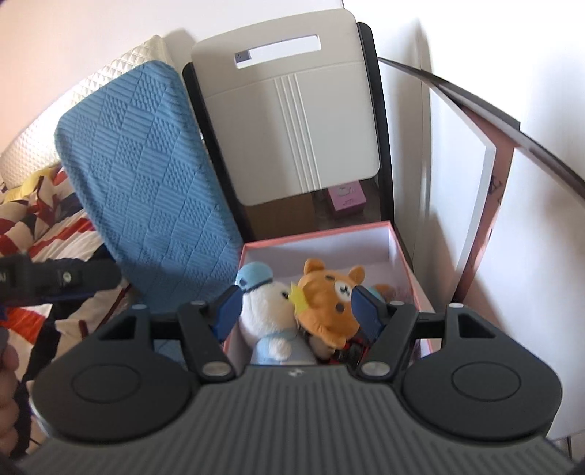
I need to know which is nearer the camera, the spot at pixel [311, 390] or the small purple box at [347, 201].
The spot at pixel [311, 390]

I need to know which is nearer the camera, the spot at pixel [375, 315] or the spot at pixel [138, 261].
The spot at pixel [375, 315]

I need to know which is nearer the camera, the spot at pixel [377, 144] or the spot at pixel [193, 391].
The spot at pixel [193, 391]

Can you tell how far the spot at pixel [442, 37] is from the camera? Round it.
35 cm

depth from camera for the spot at pixel [441, 208]
Round it.
48 cm

How much is the distance from the small purple box at [347, 201] to the spot at pixel [441, 208]? Round it.
71 cm

Next, the distance between the spot at pixel [193, 391] and the spot at pixel [442, 37]. Round it.
57 cm

Not the pixel distance, the real one: how far is the spot at pixel [377, 144] from the spot at pixel [311, 390]? Round it.
48 cm

